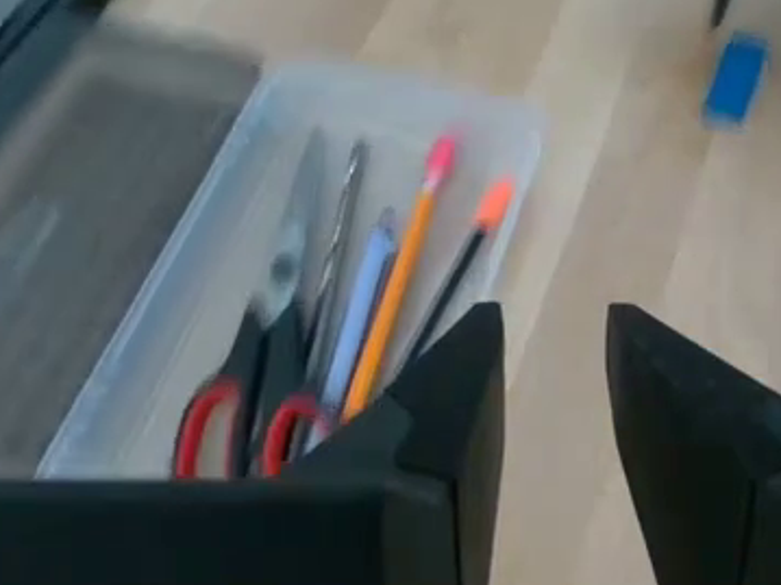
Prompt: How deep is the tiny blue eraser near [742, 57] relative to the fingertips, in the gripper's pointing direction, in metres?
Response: Approximately 0.265 metres.

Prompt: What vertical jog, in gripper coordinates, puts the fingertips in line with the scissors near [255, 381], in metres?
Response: The TCP, moving up or down in the gripper's own frame to center on the scissors near [255, 381], needs to go 0.106 metres down.

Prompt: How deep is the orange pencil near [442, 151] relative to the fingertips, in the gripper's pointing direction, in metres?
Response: Approximately 0.220 metres.

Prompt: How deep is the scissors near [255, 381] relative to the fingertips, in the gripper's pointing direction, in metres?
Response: Approximately 0.150 metres.

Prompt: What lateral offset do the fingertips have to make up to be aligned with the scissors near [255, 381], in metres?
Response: Around 0.109 metres to the left.

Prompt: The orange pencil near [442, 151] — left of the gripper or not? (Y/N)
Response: Y

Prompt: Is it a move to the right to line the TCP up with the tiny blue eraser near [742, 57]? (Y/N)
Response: Y

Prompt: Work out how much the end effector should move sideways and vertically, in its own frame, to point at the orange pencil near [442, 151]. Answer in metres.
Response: Move 0.035 metres to the left and 0.028 metres down.

